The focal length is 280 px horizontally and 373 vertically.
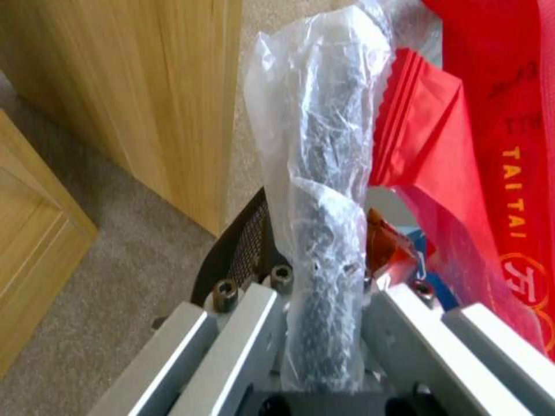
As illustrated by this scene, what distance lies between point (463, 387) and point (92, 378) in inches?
17.76

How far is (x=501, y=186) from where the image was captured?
116mm

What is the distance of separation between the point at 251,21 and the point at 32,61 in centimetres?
50.2

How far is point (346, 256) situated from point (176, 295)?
1.288 feet

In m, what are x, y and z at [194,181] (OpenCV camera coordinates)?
(-0.108, -0.028, 0.371)

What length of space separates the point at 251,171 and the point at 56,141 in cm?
32.8

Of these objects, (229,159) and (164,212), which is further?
(164,212)

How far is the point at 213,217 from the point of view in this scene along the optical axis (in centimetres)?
42.3

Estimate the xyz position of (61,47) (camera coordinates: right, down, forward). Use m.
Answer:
(-0.233, -0.132, 0.301)

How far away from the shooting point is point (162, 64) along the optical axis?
244mm

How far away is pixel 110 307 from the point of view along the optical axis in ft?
1.34

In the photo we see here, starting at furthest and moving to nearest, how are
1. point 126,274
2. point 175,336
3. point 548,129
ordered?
point 126,274, point 548,129, point 175,336

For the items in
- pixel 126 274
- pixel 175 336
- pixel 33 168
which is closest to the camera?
pixel 175 336

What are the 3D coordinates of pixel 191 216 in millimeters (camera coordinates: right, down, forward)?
(-140, 8, 464)

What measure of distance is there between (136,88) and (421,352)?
0.31m

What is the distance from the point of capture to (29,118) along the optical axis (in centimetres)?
46.5

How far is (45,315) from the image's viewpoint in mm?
386

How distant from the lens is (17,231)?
0.33 meters

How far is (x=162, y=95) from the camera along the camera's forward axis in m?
0.27

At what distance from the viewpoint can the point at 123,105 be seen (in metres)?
0.32

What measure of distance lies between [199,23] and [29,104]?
45.6cm

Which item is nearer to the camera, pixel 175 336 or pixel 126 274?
pixel 175 336

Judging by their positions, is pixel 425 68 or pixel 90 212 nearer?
pixel 425 68
